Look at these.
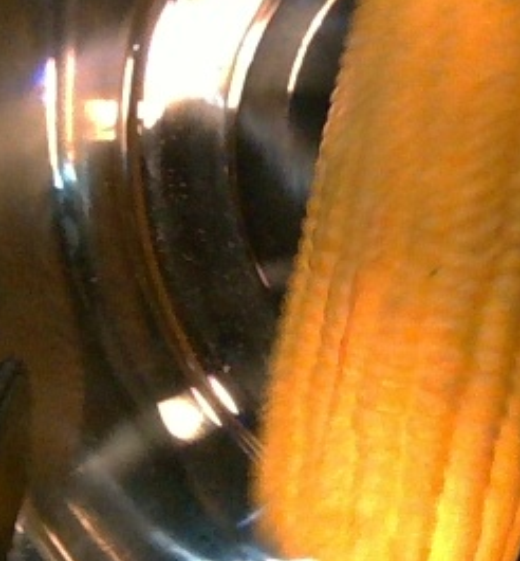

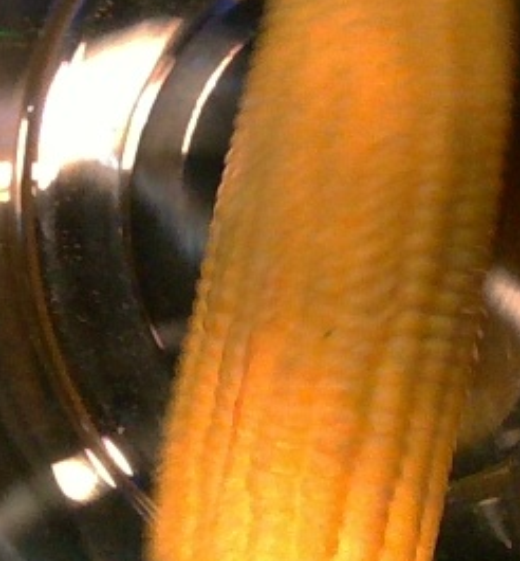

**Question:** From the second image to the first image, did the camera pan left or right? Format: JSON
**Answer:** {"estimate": "left"}

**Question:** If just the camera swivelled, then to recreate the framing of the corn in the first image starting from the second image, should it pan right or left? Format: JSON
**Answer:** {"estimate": "left"}

